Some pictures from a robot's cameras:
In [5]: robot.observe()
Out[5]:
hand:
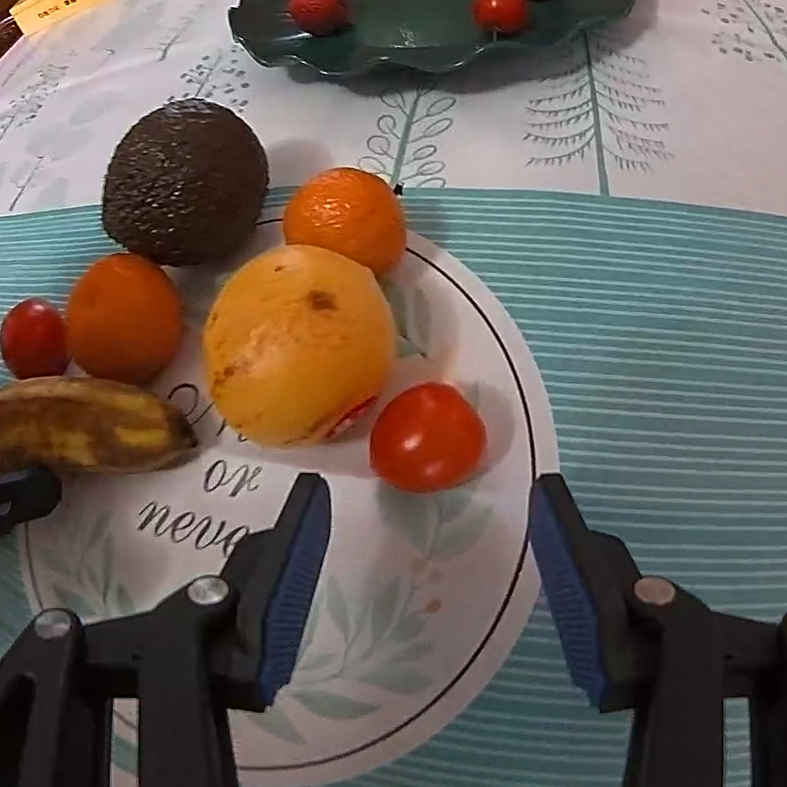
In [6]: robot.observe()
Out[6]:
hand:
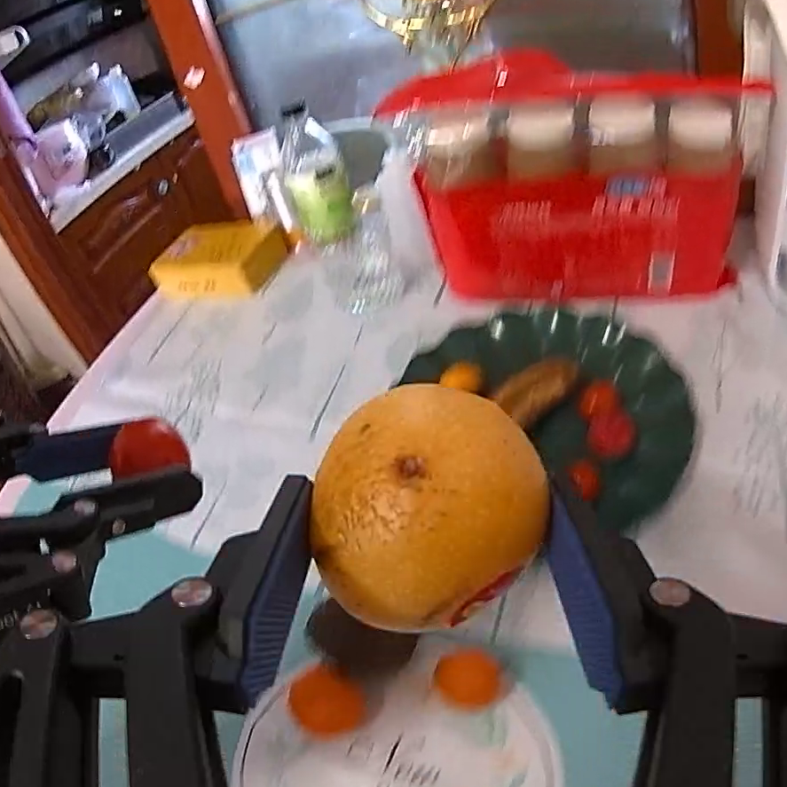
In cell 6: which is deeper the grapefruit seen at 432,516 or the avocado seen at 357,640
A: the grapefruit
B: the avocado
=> B
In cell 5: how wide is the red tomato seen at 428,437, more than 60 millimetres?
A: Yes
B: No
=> B
